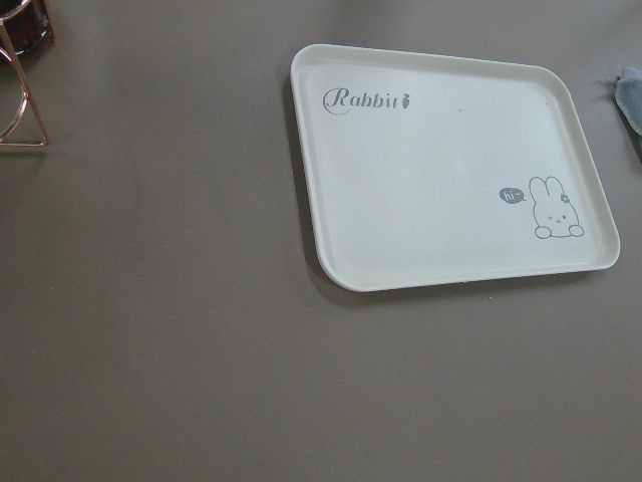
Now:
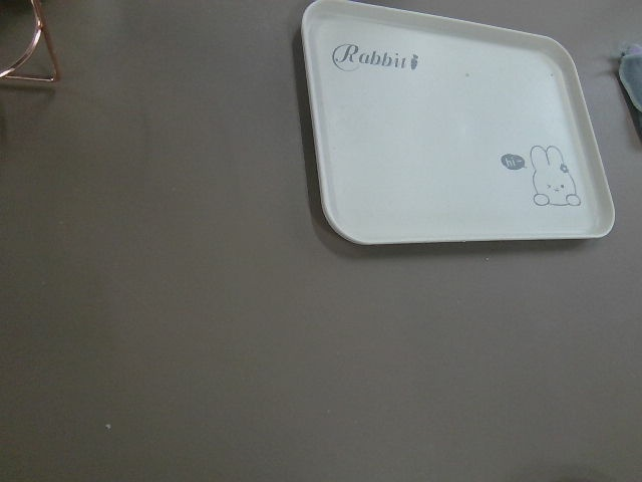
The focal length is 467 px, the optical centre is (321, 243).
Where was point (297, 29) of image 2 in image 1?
[286, 77]
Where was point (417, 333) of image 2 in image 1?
[421, 381]
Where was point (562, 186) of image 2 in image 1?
[563, 217]
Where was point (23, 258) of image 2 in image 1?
[15, 327]
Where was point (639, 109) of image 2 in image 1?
[638, 133]
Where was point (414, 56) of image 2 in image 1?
[406, 95]
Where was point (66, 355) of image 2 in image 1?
[60, 426]
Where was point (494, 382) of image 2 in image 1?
[503, 427]
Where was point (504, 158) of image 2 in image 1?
[502, 192]
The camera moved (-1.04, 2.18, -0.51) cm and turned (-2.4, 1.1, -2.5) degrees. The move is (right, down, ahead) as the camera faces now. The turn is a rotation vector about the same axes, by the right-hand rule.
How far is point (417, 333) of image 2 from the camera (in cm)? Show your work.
Match in image 1: (421, 381)
Lens distortion: small
Corrected for the turn = (421, 381) rotated by (2.4, -1.1, 2.5) degrees = (405, 363)
Shift in y = 363 − 333 = 30 px
Pixels from centre = 363 − 243 = 120 px
Depth = (focal length × move down − pixels from centre × move ahead) / shift = (467 × 2.18 − 120 × (-0.51)) / 30 = (1018.06 − (-61.2)) / 30 = 1079.26 / 30 = 36.0 cm
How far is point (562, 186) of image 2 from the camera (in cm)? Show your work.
Match in image 1: (563, 217)
Lens distortion: small
Corrected for the turn = (563, 217) rotated by (2.4, -1.1, 2.5) degrees = (554, 208)
Shift in y = 208 − 186 = 22 px
Pixels from centre = 208 − 243 = -35 px
Depth = (focal length × move down − pixels from centre × move ahead) / shift = (467 × 2.18 − (-35) × (-0.51)) / 22 = (1018.06 − 17.85) / 22 = 1000.21 / 22 = 45.5 cm
